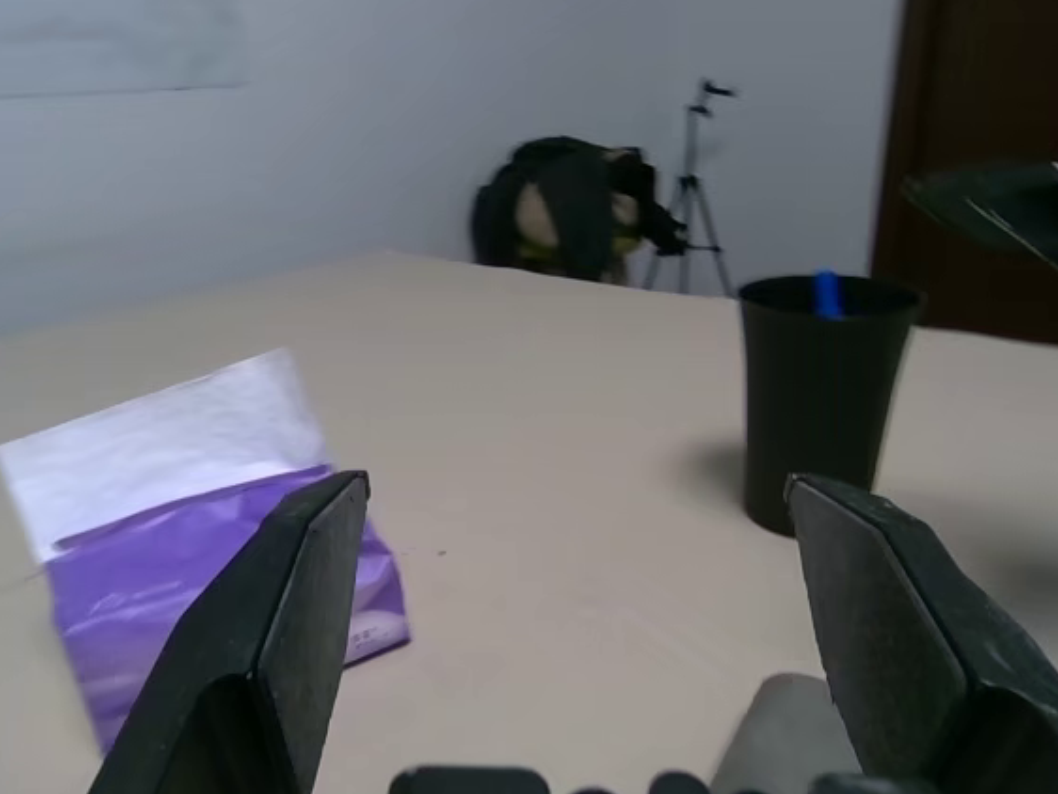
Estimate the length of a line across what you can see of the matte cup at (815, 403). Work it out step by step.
Actual size ≈ 6.7 cm
Endpoints: (745, 405), (890, 401)
Apparent size = sqrt((890 - 745)^2 + (405 - 401)^2) = 145 px
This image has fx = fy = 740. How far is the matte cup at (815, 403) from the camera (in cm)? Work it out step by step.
Distance = focal length * actual size / apparent size = 740 * 6.7 / 145 = 34.2 cm
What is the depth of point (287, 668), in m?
0.08
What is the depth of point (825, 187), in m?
2.03
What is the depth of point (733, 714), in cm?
26.5
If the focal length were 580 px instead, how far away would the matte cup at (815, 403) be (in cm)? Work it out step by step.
Distance = focal length * actual size / apparent size = 580 * 6.7 / 145 = 26.8 cm
